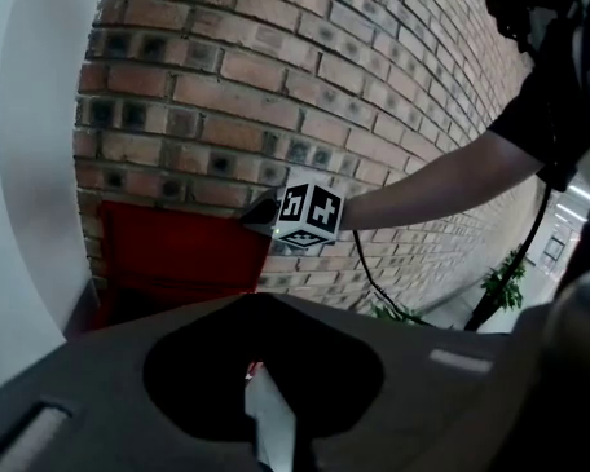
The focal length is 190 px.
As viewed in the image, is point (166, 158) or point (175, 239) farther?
point (175, 239)

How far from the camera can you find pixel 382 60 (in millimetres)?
330

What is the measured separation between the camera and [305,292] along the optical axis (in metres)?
0.674

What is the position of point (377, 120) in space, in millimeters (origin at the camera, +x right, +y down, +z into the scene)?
(208, -265, 412)

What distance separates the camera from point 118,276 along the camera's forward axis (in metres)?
0.352

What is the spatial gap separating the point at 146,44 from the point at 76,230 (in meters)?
0.388

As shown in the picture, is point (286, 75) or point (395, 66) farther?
point (395, 66)

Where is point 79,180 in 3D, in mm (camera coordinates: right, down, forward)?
(-401, -88, 221)

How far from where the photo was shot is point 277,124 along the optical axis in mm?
328

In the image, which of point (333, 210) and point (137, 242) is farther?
point (137, 242)

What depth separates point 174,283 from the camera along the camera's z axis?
1.380 ft

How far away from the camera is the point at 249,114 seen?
29.6 centimetres

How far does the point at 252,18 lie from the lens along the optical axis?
200mm

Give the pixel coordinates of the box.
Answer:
[174,256]

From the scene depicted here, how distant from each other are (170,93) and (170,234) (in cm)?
27.9

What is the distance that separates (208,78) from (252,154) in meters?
0.160

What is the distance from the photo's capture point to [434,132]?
51.9 cm

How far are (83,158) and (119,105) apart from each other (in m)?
0.125

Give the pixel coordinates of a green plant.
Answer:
[494, 277]
